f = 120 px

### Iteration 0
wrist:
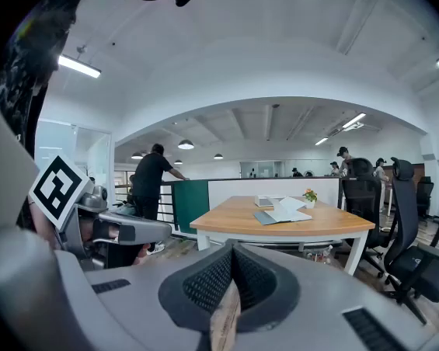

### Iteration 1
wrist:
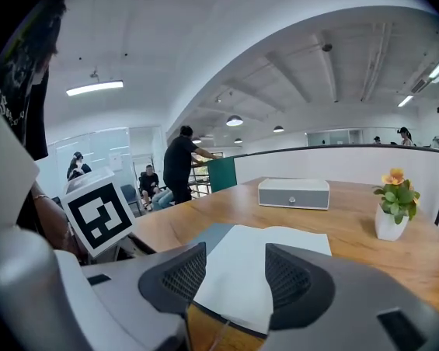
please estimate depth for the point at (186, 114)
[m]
roughly 2.61 metres
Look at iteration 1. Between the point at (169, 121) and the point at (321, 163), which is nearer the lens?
the point at (321, 163)
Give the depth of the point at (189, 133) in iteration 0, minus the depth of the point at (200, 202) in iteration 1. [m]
4.75 metres
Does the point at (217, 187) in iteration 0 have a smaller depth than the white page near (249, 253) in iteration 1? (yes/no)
no
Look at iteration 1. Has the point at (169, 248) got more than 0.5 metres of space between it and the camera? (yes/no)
no
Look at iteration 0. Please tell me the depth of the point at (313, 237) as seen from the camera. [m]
roughly 0.40 metres
